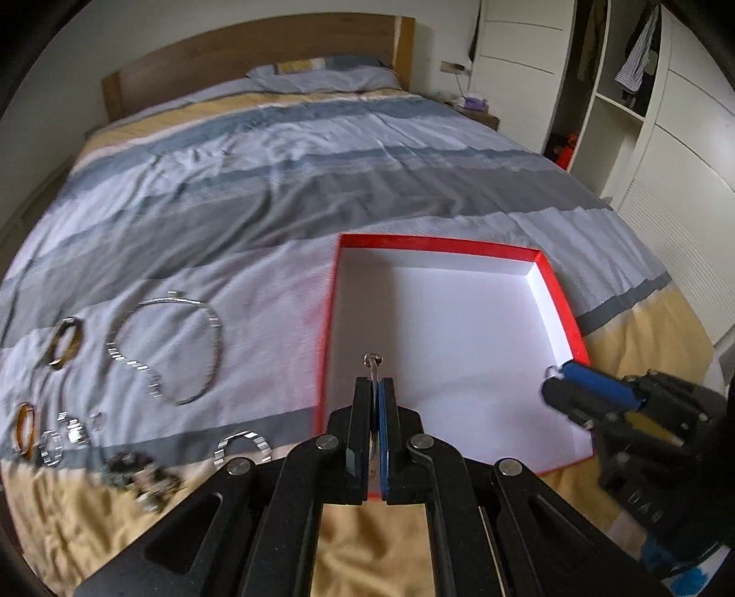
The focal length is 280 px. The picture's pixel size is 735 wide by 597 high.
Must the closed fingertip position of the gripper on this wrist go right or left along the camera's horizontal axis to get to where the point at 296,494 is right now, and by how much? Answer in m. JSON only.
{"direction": "left", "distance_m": 0.019}

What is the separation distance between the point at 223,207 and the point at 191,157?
349 mm

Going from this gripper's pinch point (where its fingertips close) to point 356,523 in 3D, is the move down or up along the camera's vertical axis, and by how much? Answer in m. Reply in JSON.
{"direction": "down", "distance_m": 0.096}

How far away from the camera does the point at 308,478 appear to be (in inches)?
2.48

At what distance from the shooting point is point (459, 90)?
4.659 ft

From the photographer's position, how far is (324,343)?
19.3cm

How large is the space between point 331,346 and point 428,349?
77 millimetres

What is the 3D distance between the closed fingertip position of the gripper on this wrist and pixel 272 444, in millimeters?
95

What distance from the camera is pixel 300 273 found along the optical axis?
0.869 feet

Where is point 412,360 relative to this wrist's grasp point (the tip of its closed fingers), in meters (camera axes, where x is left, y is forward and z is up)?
(-0.030, 0.086, -0.002)

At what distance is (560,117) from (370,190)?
4.803 ft

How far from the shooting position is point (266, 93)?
35.10 inches

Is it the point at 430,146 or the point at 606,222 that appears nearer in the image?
the point at 606,222

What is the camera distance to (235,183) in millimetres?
386

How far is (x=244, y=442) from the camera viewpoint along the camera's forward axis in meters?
0.17

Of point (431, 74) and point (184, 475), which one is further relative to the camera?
point (431, 74)

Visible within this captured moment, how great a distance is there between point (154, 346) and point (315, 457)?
224 millimetres

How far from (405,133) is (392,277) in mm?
493

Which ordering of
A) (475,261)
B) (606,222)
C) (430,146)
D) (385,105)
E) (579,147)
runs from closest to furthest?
(475,261)
(606,222)
(430,146)
(385,105)
(579,147)

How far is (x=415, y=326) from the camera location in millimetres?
235

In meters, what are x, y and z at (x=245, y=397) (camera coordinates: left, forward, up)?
(0.095, 0.187, -0.063)

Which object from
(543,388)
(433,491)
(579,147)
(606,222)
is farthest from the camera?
(579,147)

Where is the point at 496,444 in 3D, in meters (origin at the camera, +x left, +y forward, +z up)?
(-0.090, 0.179, -0.097)

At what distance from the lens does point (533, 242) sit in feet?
1.03

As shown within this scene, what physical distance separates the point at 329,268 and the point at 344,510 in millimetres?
209

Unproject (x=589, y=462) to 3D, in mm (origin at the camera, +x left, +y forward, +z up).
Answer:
(-178, 158, -124)

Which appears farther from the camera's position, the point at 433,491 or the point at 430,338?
the point at 430,338
